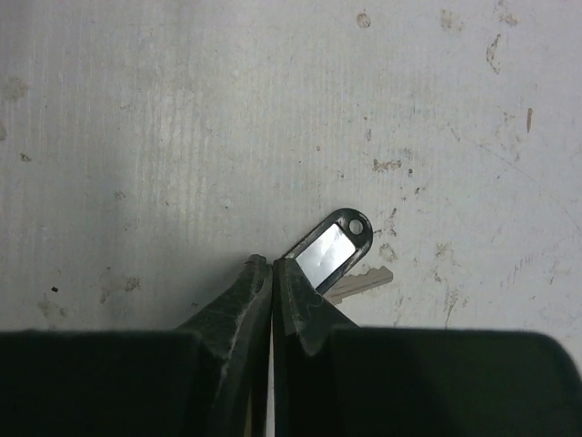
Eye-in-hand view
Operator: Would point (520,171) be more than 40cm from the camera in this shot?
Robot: Nope
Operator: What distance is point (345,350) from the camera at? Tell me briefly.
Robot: I'd estimate 3.6cm.
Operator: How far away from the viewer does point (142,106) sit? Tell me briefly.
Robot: 13.2cm from the camera.
